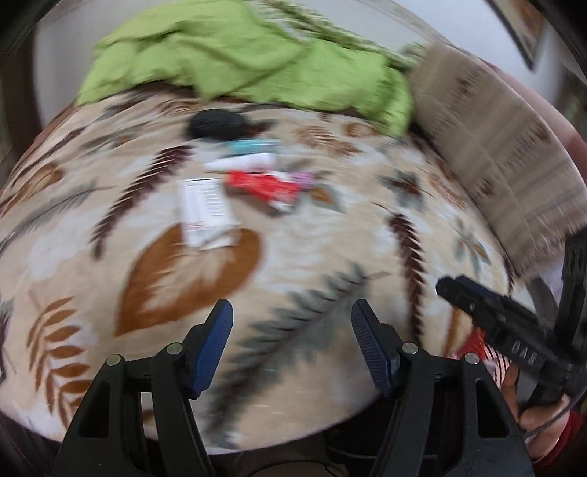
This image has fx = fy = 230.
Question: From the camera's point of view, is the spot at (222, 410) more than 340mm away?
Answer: no

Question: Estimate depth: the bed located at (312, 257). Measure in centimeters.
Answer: Somewhere near 25.2cm.

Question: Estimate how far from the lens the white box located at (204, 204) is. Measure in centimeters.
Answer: Close to 24.5cm.

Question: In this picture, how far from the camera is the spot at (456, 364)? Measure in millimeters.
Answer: Somewhere near 60mm.

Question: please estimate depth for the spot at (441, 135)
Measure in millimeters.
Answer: The depth is 556mm.

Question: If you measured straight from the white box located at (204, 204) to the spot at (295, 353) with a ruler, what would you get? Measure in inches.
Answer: About 7.4in, straight-line.

